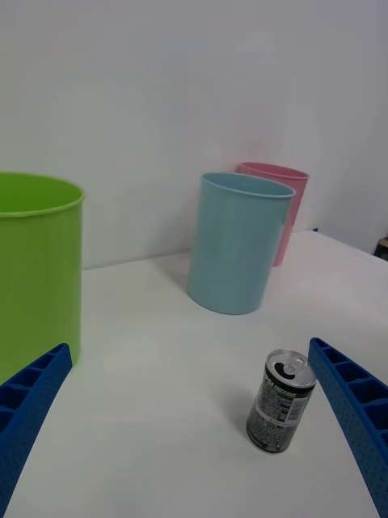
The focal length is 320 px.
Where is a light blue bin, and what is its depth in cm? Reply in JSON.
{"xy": [238, 231], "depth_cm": 50.4}
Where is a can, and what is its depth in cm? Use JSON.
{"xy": [287, 384], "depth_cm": 30.3}
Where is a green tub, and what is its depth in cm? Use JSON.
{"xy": [40, 231], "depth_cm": 29.2}
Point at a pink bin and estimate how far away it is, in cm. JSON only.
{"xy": [294, 179], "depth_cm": 68.5}
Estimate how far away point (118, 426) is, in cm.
34.8
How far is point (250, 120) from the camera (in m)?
0.749
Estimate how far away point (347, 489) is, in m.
0.316
